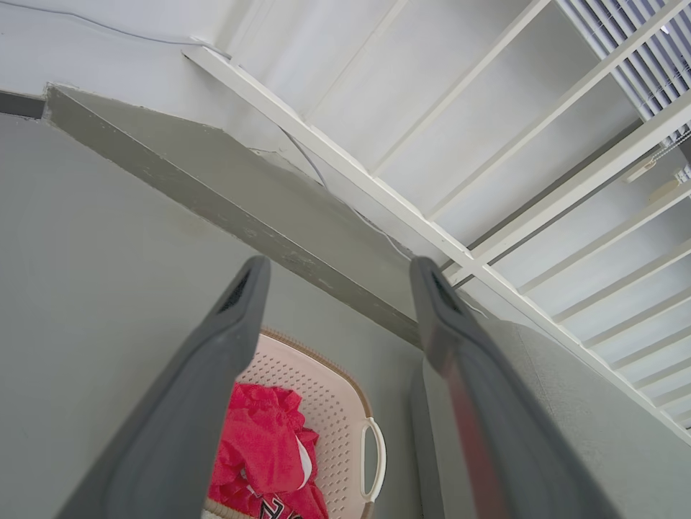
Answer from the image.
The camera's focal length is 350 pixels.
lens-to-point <604, 258> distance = 108.1 cm
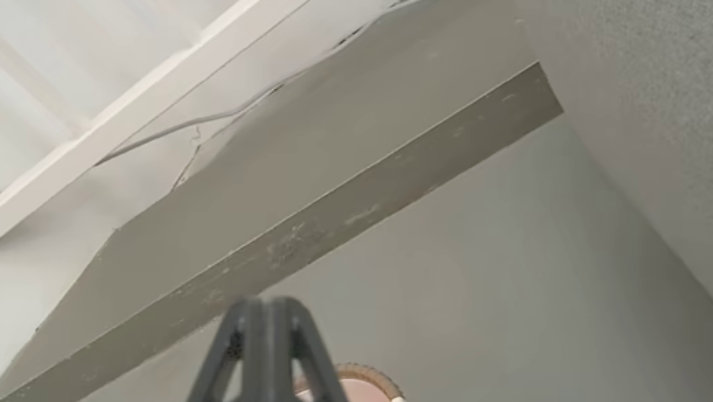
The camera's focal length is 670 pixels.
lens-to-point <77, 69> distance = 100.1 cm
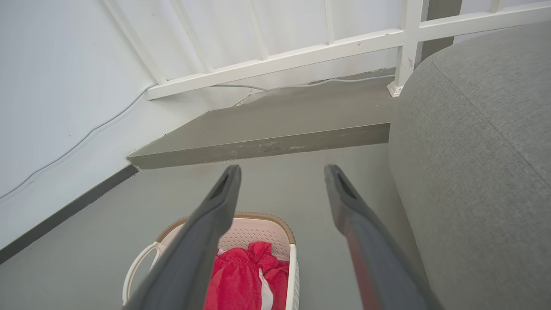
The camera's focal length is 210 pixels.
lens-to-point <445, 132> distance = 24.1 cm
